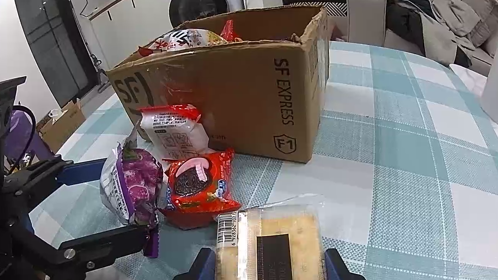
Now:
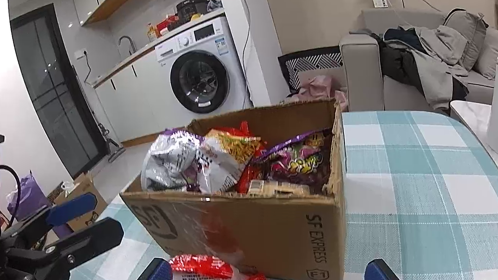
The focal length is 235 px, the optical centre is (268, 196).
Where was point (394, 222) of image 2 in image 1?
[370, 123]
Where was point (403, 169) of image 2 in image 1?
[386, 88]
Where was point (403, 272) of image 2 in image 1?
[375, 163]
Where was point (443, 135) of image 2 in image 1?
[433, 75]
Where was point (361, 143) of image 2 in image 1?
[348, 63]
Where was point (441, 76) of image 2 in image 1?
[446, 41]
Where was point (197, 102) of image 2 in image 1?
hidden
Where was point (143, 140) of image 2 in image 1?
hidden
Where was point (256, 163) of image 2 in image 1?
hidden
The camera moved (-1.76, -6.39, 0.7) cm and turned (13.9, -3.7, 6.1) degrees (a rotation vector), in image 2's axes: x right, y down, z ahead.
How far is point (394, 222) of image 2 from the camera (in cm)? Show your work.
In image 1: (370, 123)
Lens distortion: too large to triangulate
Depth ≈ 22.9 cm
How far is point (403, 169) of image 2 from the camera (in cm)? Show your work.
In image 1: (386, 88)
Lens distortion: too large to triangulate
Depth ≈ 28.8 cm
